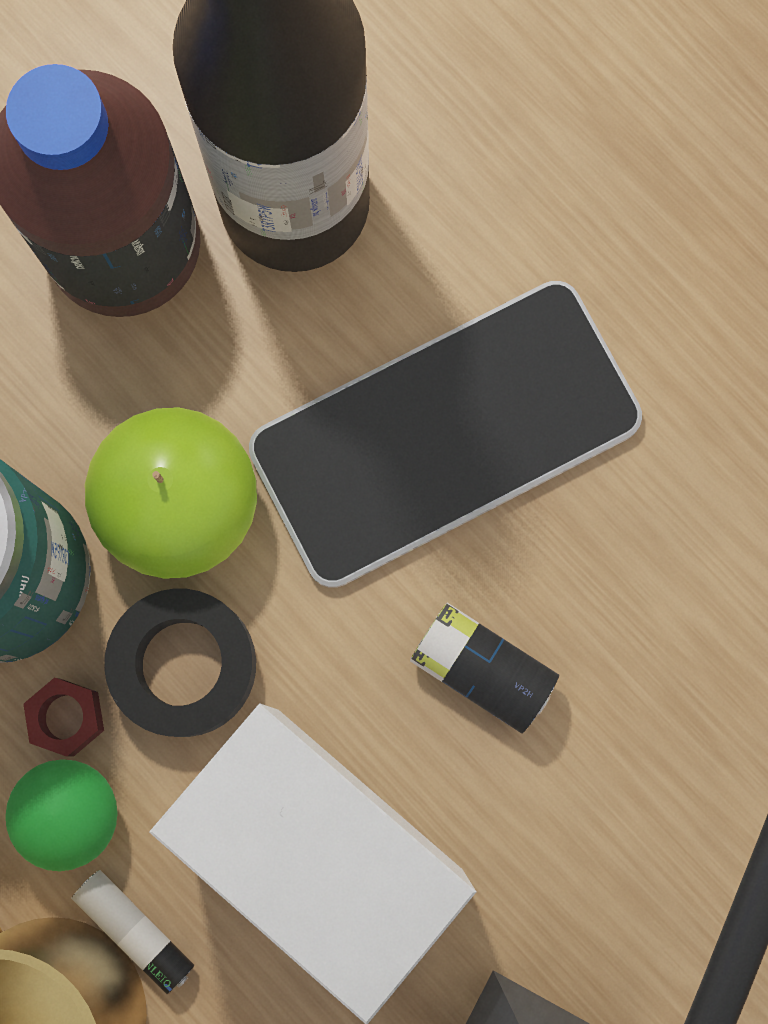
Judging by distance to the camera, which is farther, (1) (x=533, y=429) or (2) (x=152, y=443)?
(1) (x=533, y=429)

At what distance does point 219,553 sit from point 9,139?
0.523 ft

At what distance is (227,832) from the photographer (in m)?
0.494

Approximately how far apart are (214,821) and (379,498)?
15.3 cm

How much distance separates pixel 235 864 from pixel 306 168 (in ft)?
0.740

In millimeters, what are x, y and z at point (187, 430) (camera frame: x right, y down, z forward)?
(-70, -29, 554)

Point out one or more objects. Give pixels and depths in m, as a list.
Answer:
- battery (133, 932): 0.566 m

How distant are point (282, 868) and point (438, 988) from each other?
0.386ft

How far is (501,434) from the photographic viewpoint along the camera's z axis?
1.965 feet

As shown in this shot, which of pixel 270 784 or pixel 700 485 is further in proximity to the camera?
pixel 700 485

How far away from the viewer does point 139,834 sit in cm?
58.5

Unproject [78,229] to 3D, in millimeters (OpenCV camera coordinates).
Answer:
(-102, -94, 521)

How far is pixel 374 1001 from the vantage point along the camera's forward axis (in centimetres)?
48.6

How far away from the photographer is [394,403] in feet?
1.970

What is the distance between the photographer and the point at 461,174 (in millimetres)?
623

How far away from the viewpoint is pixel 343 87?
0.478m

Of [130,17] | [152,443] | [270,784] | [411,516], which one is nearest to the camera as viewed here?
[270,784]

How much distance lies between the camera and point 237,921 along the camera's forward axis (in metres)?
0.580
